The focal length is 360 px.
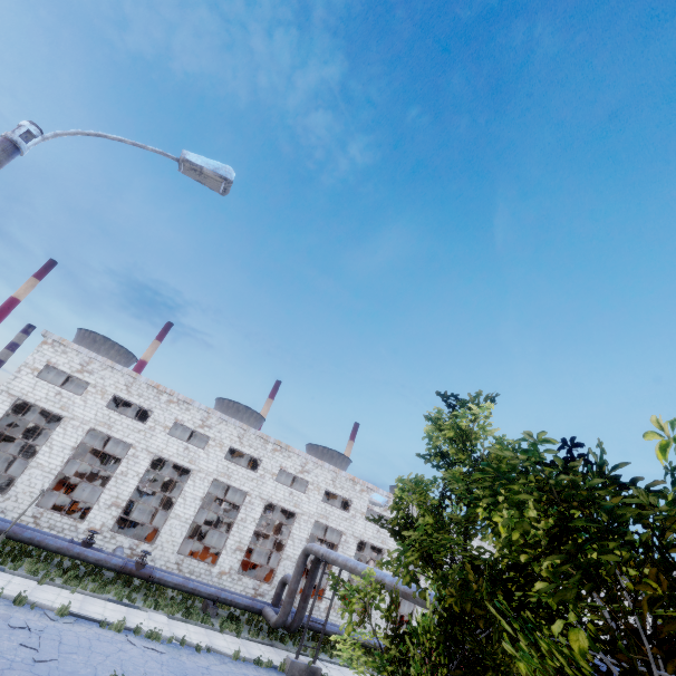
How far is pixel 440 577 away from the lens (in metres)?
5.56

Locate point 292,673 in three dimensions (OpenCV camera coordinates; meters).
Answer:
(-2.08, 15.71, 16.59)

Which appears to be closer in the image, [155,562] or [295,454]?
[155,562]

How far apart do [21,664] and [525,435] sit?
15300 mm

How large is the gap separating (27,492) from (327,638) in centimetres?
2149

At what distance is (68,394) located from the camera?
24.4 metres

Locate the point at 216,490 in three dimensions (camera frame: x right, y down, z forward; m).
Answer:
(-14.16, 18.02, 42.10)

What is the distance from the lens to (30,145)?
500 cm

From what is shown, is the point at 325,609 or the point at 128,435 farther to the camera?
the point at 325,609

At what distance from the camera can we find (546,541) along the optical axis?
3986 mm

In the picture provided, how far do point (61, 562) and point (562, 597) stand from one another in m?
25.1

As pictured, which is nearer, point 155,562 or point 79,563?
point 79,563

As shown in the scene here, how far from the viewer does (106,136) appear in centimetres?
555

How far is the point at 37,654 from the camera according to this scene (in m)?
10.9

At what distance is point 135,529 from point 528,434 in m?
37.9

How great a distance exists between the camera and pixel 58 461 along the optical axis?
23029 mm

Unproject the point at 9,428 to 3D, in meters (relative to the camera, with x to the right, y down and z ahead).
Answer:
(-24.52, 6.87, 27.08)

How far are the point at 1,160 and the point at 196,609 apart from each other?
909 inches

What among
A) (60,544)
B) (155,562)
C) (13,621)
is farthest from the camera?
(155,562)

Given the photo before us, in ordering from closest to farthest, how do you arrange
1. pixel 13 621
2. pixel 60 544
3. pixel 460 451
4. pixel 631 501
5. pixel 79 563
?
pixel 631 501 → pixel 460 451 → pixel 13 621 → pixel 60 544 → pixel 79 563

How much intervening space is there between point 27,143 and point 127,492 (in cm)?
2523

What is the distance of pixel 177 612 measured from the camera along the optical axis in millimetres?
19135

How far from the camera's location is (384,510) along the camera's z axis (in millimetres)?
32419
